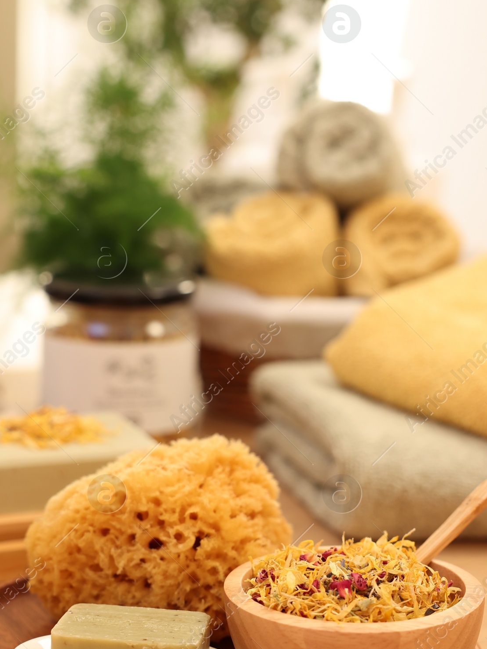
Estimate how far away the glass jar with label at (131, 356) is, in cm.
87.2
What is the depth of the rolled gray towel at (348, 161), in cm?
112.7
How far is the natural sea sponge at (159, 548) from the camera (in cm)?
52.7
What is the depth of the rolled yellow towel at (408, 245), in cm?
112.7
